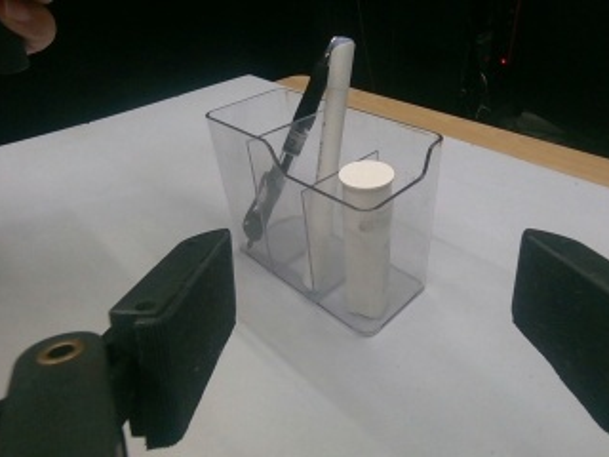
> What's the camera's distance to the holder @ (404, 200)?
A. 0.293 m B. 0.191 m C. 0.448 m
B. 0.191 m
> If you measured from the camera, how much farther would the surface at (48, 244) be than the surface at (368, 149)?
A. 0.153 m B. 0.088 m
B. 0.088 m
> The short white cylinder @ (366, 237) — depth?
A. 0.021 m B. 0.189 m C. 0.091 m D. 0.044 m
B. 0.189 m
